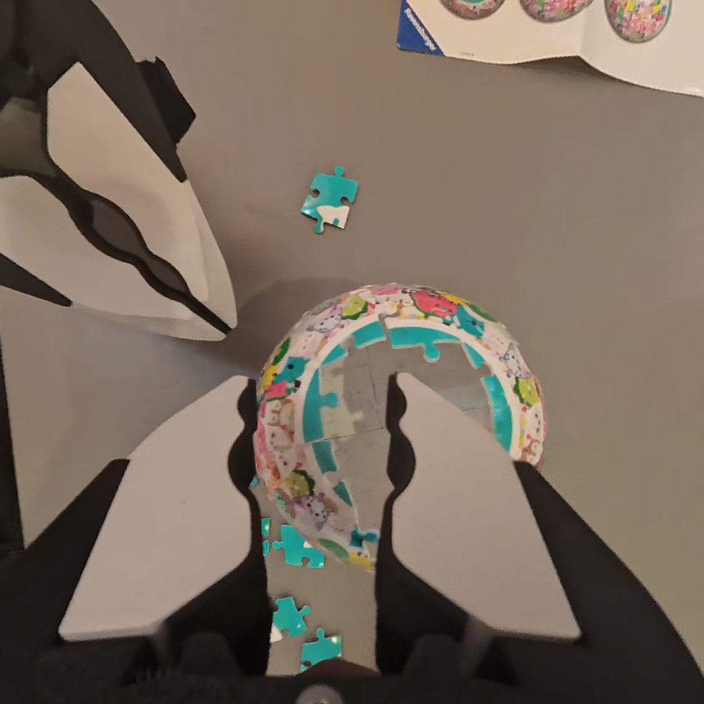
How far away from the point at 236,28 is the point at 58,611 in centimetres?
31.6

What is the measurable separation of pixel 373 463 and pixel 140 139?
0.130m

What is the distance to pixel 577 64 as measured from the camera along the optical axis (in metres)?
0.298

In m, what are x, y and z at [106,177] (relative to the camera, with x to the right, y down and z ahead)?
(-0.081, -0.055, 0.147)

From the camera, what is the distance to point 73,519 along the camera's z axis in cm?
7.1

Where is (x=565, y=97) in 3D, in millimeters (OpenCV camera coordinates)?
(127, -148, 296)

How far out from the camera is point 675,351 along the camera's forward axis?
0.962 ft

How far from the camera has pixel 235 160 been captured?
0.899 ft

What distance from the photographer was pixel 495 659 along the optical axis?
0.188ft

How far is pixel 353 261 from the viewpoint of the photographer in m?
0.277

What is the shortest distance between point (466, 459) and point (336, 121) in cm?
24.9

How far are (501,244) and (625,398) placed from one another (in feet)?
0.415

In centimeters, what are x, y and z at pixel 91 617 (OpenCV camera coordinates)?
(-3.7, 3.8, 5.5)

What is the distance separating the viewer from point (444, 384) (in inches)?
5.87

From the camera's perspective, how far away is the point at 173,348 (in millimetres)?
262

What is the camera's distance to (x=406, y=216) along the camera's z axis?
0.927ft

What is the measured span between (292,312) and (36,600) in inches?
8.77

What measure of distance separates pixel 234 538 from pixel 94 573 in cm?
2.2
